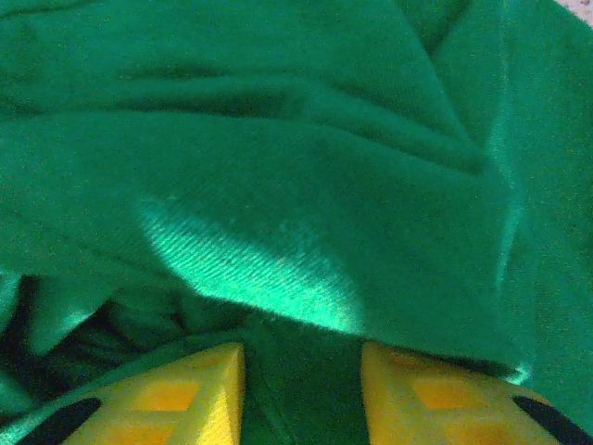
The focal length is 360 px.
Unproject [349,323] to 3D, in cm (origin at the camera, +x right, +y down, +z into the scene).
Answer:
(1.0, 1.9, 7.0)

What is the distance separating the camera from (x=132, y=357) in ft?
0.290

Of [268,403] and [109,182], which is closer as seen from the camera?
[109,182]

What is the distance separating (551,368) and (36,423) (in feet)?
0.443

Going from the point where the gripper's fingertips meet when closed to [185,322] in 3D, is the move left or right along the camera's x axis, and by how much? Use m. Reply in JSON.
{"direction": "left", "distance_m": 0.029}

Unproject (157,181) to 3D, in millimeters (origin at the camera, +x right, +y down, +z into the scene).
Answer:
(-26, -8, 67)

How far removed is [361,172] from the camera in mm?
77

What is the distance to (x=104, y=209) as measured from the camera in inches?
2.63

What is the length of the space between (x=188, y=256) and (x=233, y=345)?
31mm

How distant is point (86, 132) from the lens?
7.1 centimetres

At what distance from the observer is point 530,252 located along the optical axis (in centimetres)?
10.4

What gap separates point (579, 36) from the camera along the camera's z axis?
102 mm

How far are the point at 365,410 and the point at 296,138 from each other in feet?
0.224

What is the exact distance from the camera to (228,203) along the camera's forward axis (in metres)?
0.067

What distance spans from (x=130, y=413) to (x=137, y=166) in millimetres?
44

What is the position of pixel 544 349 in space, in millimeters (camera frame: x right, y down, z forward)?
(72, 36, 105)

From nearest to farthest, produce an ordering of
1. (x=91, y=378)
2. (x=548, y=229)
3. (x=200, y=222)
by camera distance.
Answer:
1. (x=200, y=222)
2. (x=91, y=378)
3. (x=548, y=229)

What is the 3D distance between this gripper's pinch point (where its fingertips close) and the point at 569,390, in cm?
8.0

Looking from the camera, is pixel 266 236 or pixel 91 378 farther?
pixel 91 378

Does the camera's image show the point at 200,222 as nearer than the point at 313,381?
Yes

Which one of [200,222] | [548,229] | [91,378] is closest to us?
[200,222]

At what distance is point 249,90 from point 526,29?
3.20 inches

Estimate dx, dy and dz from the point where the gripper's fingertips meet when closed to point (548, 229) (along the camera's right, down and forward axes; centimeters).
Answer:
(7.4, -3.4, 1.4)

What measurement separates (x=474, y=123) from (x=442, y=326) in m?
0.054

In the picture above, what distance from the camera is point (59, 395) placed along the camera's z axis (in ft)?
0.282

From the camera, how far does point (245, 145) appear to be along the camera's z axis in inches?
2.78
